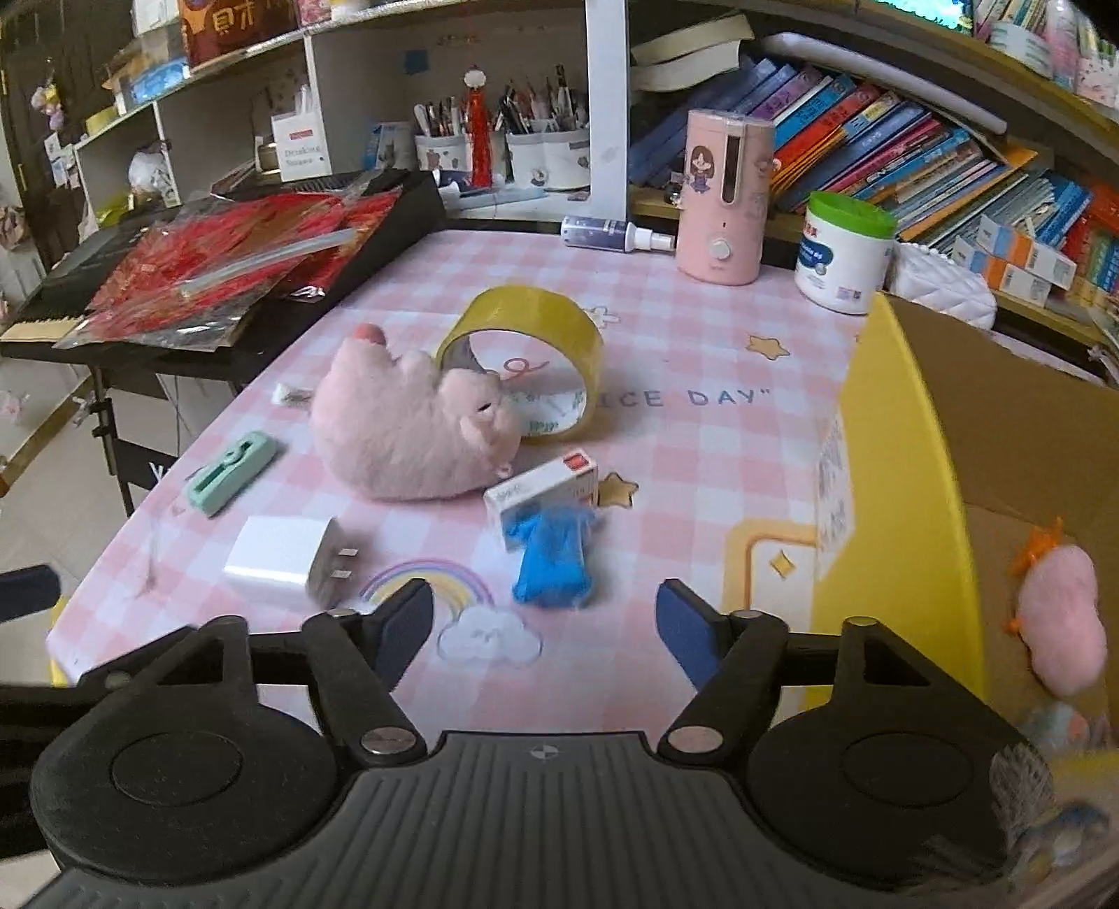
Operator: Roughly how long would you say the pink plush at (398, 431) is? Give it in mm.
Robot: 108 millimetres.
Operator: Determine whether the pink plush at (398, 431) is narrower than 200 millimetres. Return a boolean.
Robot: True
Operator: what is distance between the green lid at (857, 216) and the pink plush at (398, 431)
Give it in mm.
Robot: 433 millimetres.
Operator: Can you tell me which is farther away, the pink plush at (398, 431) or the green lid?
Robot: The green lid.
